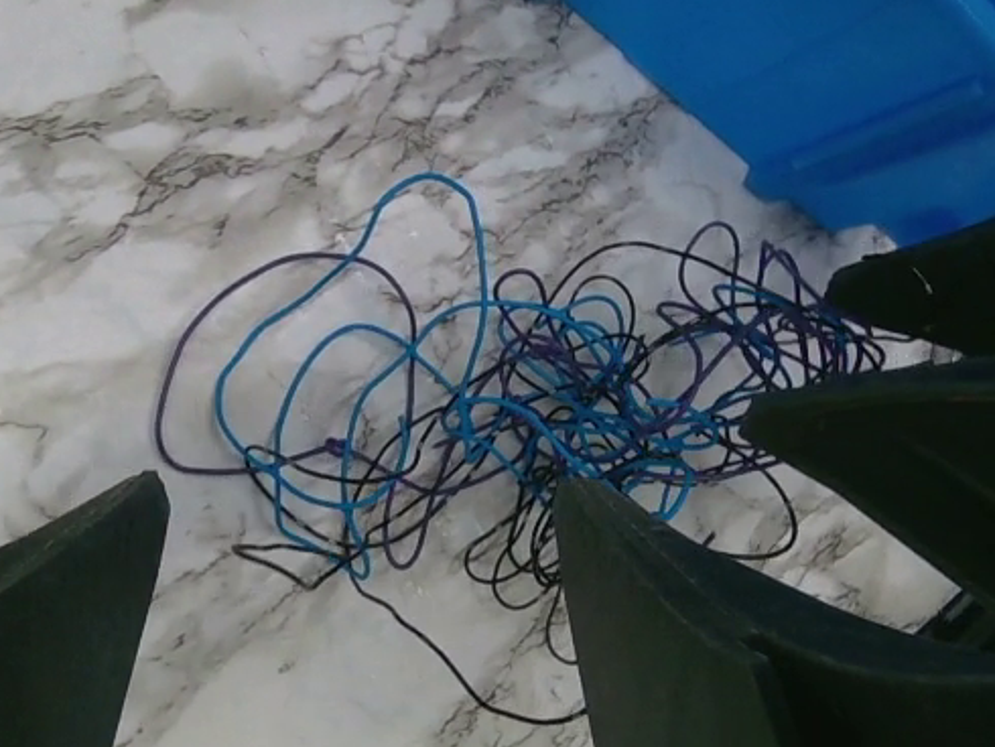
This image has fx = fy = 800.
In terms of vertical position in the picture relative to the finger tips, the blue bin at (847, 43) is further up.
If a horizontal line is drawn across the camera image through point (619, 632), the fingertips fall above it.
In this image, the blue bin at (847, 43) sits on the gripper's right.
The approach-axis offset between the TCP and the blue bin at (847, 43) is 7.2 inches.
